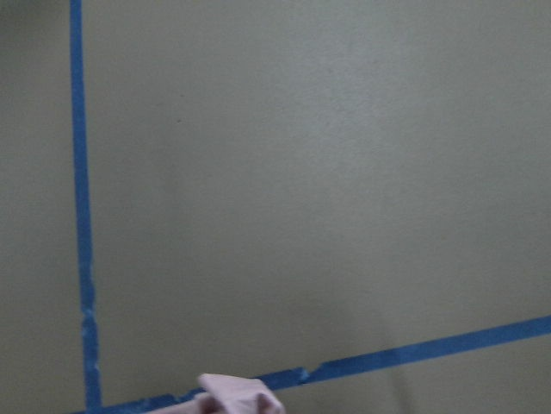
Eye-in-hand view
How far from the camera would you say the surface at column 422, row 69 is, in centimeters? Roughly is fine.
About 30 cm.
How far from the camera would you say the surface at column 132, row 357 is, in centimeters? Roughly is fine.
About 25 cm.
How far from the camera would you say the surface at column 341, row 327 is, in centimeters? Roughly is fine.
About 24 cm.
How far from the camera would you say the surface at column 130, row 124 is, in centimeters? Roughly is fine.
About 30 cm.
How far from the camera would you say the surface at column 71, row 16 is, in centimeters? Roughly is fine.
About 33 cm.
